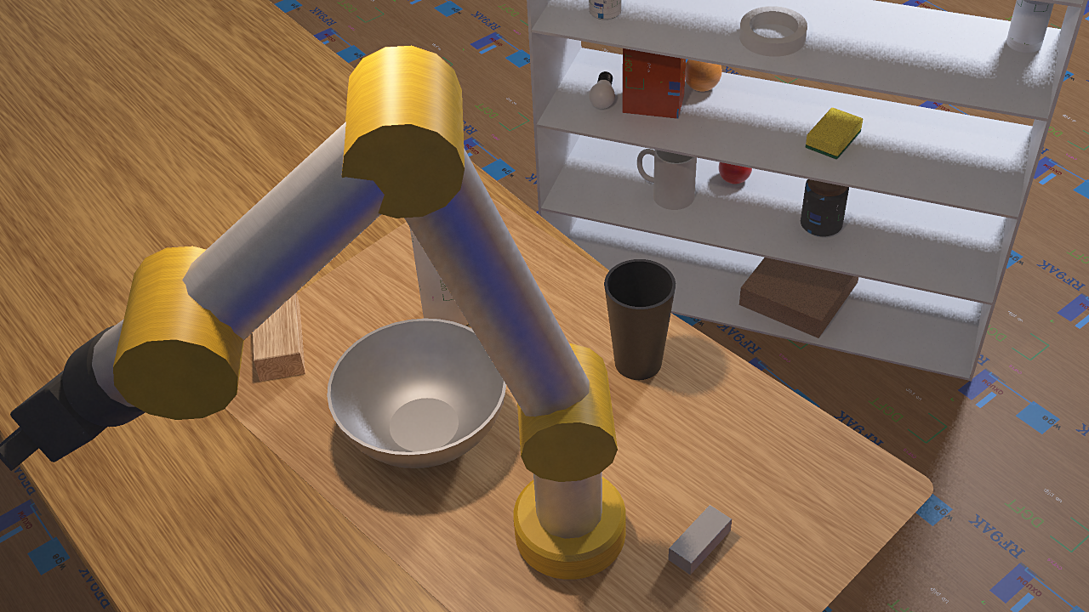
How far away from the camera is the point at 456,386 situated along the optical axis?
122.6 centimetres

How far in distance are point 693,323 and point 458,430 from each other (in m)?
1.260

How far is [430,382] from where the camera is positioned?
1.233 m

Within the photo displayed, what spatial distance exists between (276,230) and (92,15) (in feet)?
3.652

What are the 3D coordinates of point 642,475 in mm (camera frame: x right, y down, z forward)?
(89, 153, 1158)

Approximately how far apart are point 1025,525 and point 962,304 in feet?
1.612

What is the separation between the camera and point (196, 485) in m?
1.169

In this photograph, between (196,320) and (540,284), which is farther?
(540,284)

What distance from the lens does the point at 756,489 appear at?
114.2 cm

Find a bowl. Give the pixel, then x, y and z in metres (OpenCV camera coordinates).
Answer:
(416, 393), at (-0.123, 0.083, 1.229)

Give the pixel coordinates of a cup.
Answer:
(639,324)

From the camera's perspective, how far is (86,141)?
1.533 metres

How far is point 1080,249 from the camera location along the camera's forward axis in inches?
98.39

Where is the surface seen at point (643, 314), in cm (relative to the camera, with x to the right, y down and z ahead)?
(8.9, 0.7, 115.8)

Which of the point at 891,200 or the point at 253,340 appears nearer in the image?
the point at 253,340

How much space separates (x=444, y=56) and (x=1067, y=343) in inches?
60.17

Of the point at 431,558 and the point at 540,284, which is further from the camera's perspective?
the point at 540,284

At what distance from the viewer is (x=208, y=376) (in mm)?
765

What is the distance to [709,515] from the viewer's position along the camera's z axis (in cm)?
110.3
